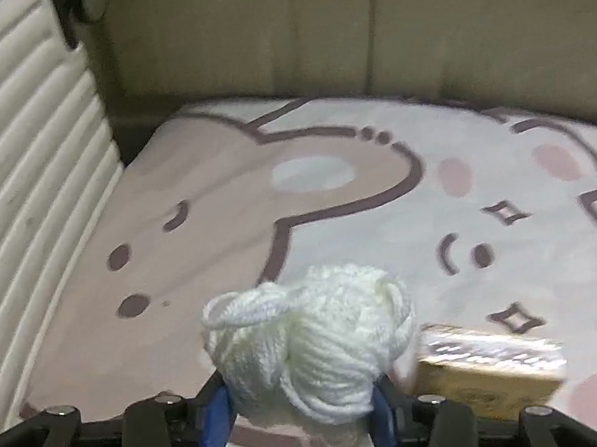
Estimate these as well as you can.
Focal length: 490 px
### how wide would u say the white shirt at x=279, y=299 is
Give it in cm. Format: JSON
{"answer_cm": null}

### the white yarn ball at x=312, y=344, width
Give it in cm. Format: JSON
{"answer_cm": 5.4}

